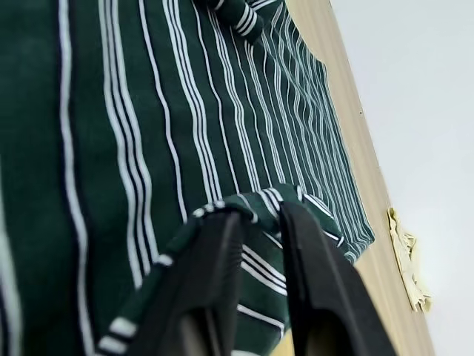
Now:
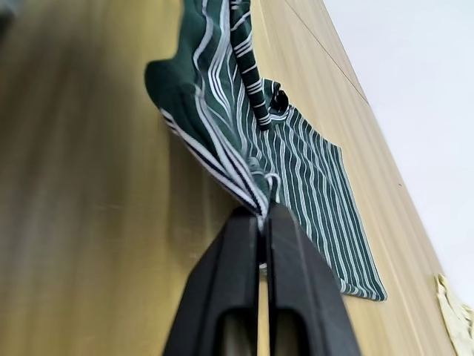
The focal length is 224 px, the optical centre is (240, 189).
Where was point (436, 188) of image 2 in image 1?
[399, 115]
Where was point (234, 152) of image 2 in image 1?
moved
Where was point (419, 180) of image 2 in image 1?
[382, 107]
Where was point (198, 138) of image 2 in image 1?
moved
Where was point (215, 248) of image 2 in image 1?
on the gripper
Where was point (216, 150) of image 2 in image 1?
moved
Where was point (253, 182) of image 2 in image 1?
moved
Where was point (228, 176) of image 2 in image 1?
moved
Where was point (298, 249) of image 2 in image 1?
on the gripper
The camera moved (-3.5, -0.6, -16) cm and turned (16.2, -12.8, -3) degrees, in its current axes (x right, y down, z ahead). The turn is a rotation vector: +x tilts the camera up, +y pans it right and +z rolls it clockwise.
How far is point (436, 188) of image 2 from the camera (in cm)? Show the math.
Match in image 1: (399, 115)
Lens distortion: small
Corrected for the turn = (399, 115) rotated by (-16.2, 12.8, 3) degrees = (481, 184)
Parallax in x = 481 - 436 = 45 px
Pixels from centre = 481 - 240 = 241 px
Depth = (focal length * move right - pixels from centre * move ahead) / parallax = (224 * (-3.5) - 241 * (-16)) / 45 = (-784 - (-3856)) / 45 = 3072 / 45 = 68.3 cm
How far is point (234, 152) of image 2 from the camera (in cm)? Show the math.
Match in image 1: it moved, so can't triangulate
Depth by eye ≈ 8.5 cm
